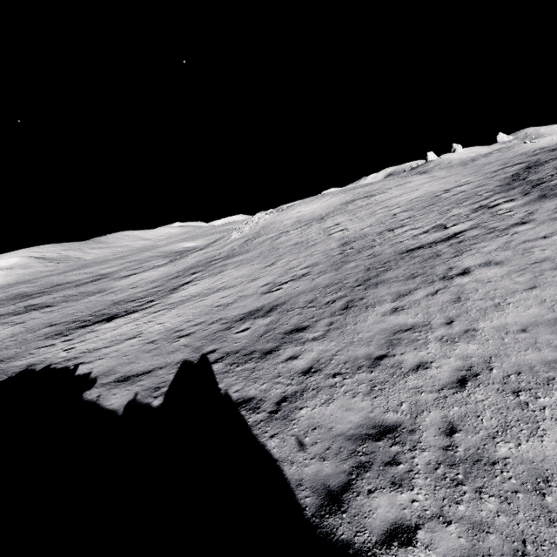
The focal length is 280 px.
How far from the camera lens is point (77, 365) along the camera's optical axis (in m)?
14.8

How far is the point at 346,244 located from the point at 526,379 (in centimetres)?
1542

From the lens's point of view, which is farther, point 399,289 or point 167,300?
point 167,300

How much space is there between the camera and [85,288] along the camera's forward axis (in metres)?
44.0

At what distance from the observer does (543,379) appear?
603 cm

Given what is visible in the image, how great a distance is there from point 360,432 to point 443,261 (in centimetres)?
982

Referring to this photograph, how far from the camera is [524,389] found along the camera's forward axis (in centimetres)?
595

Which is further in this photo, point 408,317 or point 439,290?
point 439,290

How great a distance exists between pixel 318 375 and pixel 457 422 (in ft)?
12.1

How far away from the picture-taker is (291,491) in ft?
17.6

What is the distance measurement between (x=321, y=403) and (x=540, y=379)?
4.89m

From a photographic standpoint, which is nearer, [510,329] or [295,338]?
[510,329]

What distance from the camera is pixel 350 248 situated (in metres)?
19.7

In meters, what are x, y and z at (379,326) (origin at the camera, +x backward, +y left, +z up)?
(-9.91, -3.61, -1.72)

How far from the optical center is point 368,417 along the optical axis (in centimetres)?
655

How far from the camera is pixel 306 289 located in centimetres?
1548

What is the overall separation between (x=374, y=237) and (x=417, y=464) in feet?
55.3

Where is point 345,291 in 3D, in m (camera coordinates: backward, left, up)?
(-13.52, -3.23, -0.66)

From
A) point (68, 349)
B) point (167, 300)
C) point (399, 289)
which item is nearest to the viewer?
point (399, 289)

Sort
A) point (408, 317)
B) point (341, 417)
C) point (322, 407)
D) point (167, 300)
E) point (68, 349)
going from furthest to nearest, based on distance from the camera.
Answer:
1. point (167, 300)
2. point (68, 349)
3. point (408, 317)
4. point (322, 407)
5. point (341, 417)

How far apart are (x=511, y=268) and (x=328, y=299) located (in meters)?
7.09

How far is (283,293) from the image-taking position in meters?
16.1

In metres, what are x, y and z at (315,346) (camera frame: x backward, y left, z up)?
(-10.05, -1.34, -2.47)
